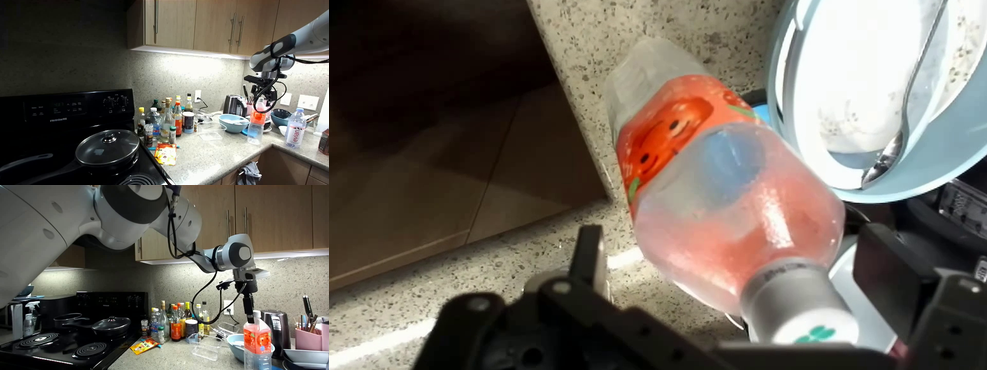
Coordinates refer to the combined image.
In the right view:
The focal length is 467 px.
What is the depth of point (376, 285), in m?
0.471
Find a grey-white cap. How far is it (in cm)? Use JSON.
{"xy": [795, 300], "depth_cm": 14.6}
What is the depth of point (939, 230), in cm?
35.2
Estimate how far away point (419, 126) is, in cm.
122.7
